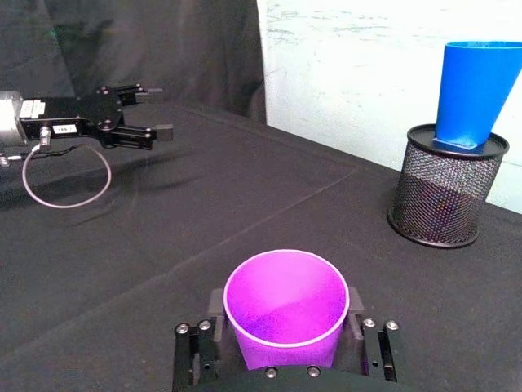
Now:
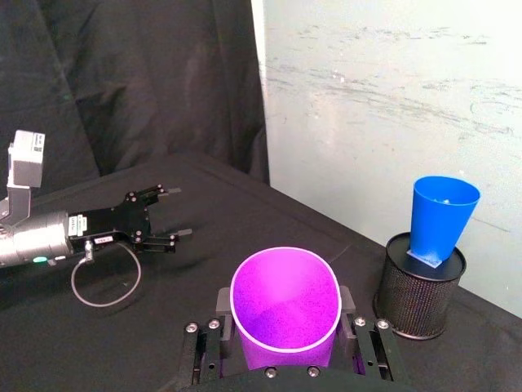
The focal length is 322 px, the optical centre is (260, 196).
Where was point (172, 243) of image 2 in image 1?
[148, 135]
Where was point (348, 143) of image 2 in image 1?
[353, 90]
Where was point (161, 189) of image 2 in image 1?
[139, 87]
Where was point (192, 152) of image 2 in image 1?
[185, 100]
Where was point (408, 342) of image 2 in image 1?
[432, 251]
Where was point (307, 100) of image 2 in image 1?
[310, 48]
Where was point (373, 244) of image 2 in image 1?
[386, 168]
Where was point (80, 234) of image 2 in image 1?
[34, 117]
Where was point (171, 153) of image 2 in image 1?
[162, 102]
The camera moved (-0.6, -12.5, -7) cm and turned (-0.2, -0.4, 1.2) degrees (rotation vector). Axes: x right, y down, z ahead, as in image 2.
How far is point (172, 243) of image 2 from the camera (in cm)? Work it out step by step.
Match in image 1: (148, 135)
Lens distortion: small
Without the rotation = (148, 135) rotated by (0.2, 0.4, -1.2) degrees = (149, 136)
Parallax in y = 136 − 243 = -107 px
Pixels from centre = 136 − 196 = -60 px
Depth = (focal length × move down − pixels from centre × move ahead) ÷ parallax = (322 × (-12.5) − (-60) × (-7)) ÷ (-107) = (-4025 − 420) ÷ (-107) = -4445 ÷ (-107) = 41.5 cm
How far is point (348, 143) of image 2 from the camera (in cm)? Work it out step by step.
Match in image 1: (353, 90)
Lens distortion: small
Without the rotation = (353, 90) rotated by (0.2, 0.4, -1.2) degrees = (353, 87)
Parallax in y = 87 − 143 = -56 px
Pixels from centre = 87 − 196 = -109 px
Depth = (focal length × move down − pixels from centre × move ahead) ÷ parallax = (322 × (-12.5) − (-109) × (-7)) ÷ (-56) = (-4025 − 763) ÷ (-56) = -4788 ÷ (-56) = 85.5 cm
